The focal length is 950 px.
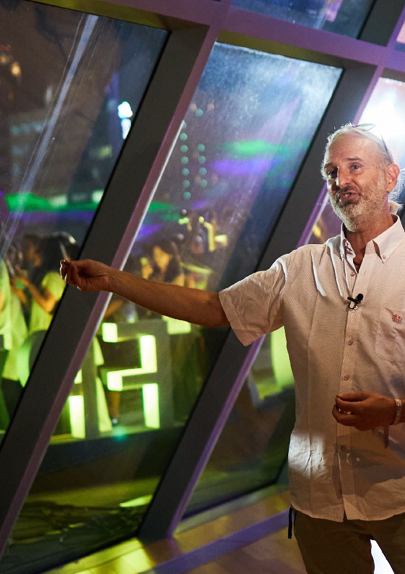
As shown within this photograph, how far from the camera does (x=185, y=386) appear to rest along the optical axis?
203 inches

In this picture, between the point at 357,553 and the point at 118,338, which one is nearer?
the point at 357,553

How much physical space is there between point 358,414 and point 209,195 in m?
2.77

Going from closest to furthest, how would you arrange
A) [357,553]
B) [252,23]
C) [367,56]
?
[357,553], [252,23], [367,56]

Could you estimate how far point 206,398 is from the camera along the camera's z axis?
515cm

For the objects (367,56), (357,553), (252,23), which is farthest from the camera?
(367,56)

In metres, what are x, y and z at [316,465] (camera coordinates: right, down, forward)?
(0.31, 0.49, 2.55)

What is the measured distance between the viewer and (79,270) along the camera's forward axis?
2.77m

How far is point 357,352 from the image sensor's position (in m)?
2.54

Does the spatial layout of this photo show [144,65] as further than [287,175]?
No

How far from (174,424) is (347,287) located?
108 inches

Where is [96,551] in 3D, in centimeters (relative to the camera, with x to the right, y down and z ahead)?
(-56, 140, 503)

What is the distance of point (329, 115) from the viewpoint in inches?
200

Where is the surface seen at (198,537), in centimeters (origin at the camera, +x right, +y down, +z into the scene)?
(-2, 138, 519)

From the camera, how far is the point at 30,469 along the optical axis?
4.13 m

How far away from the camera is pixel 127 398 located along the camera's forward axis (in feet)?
16.0

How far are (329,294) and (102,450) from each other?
252 cm

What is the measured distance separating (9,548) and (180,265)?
163 cm

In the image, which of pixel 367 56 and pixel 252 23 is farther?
pixel 367 56

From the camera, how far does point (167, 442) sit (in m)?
5.19

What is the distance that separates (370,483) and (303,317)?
0.50 m

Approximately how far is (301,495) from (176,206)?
2.50m

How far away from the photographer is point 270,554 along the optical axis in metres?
4.85
